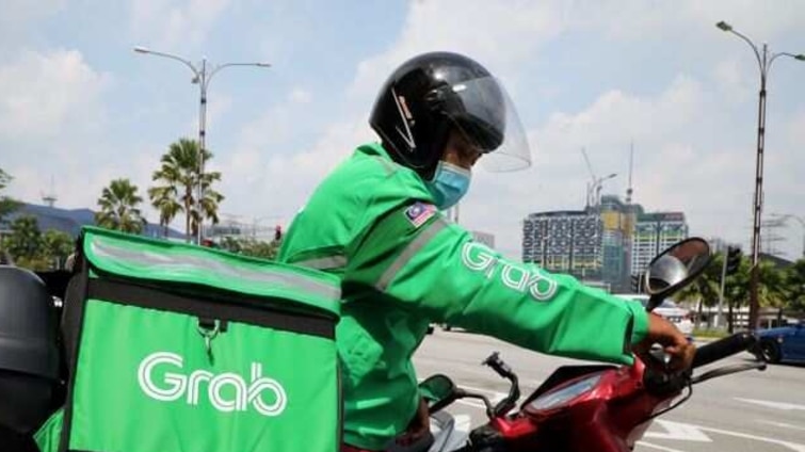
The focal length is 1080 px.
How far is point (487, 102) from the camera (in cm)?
228.5
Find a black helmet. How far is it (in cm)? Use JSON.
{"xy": [445, 110], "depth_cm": 226.1}
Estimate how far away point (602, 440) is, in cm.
243.2
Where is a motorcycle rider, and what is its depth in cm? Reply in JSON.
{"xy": [436, 265], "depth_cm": 199.6}
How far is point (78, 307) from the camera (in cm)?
179.8
